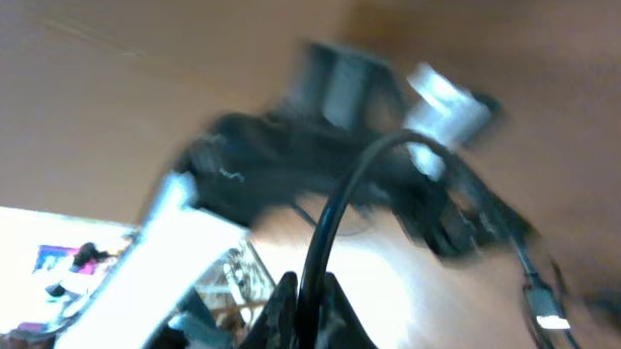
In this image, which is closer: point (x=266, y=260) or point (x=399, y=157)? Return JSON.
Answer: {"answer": "point (x=399, y=157)"}
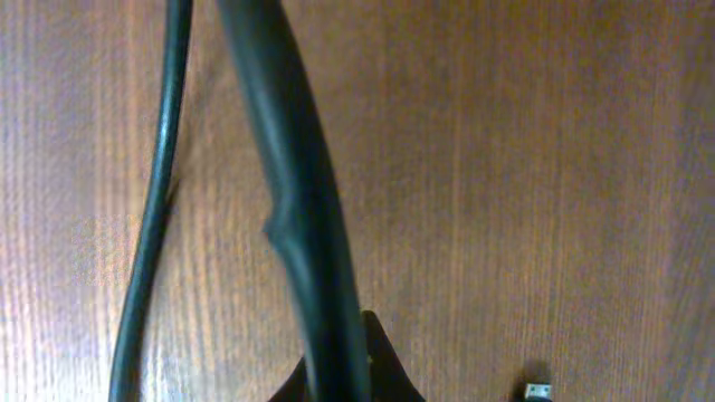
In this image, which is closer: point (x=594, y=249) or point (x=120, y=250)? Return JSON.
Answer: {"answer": "point (x=120, y=250)"}
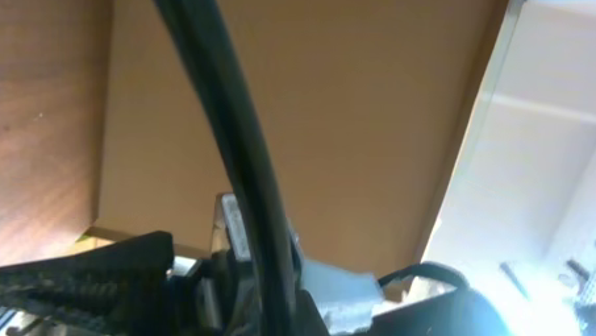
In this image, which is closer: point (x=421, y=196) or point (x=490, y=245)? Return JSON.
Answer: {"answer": "point (x=421, y=196)"}
